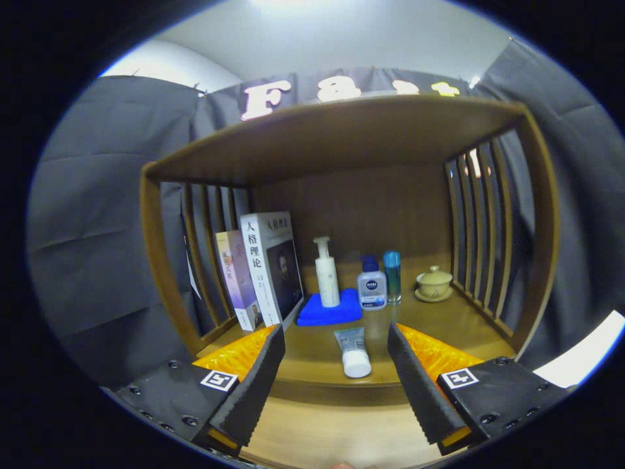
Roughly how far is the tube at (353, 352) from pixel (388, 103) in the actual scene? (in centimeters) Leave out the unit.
35.6
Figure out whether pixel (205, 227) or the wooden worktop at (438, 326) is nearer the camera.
wooden worktop at (438, 326)
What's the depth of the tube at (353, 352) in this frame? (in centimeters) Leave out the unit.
24.7
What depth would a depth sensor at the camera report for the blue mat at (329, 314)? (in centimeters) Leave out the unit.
39.7
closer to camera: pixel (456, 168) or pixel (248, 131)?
pixel (248, 131)
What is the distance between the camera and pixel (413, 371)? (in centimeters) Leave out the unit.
7.5
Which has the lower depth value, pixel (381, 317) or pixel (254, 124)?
pixel (254, 124)
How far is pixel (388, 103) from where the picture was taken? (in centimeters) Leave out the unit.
17.6
